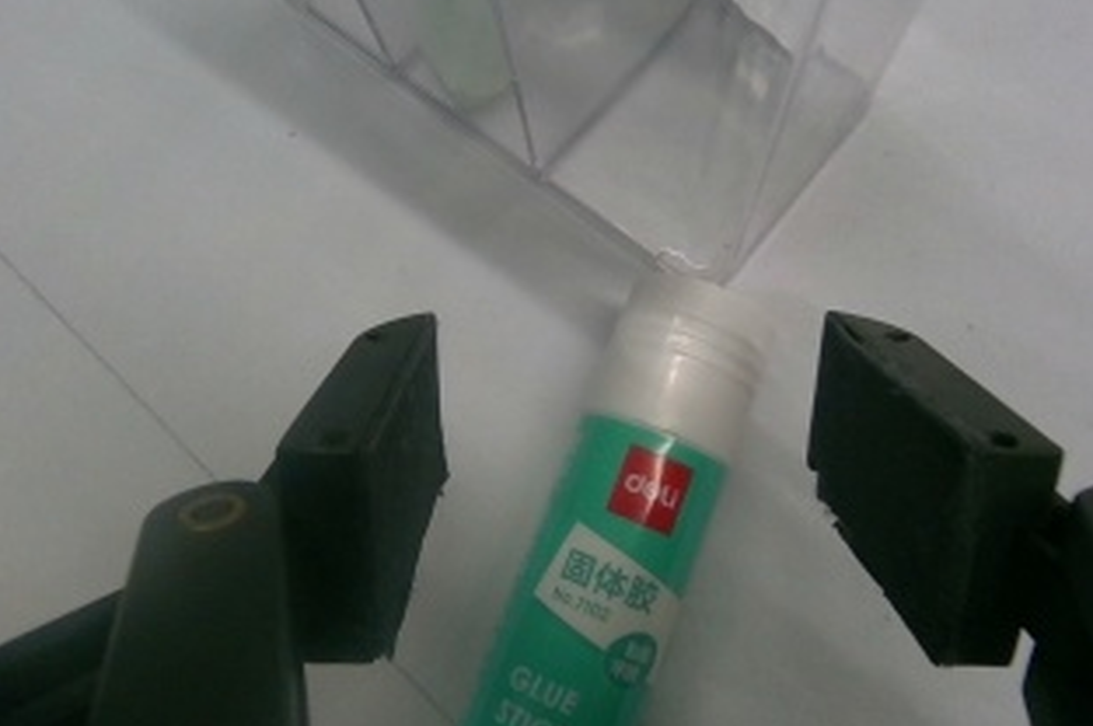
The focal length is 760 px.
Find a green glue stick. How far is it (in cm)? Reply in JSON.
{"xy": [605, 574], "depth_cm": 10.8}
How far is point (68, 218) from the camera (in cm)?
16.4
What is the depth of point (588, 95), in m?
0.159
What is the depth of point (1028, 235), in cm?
14.4
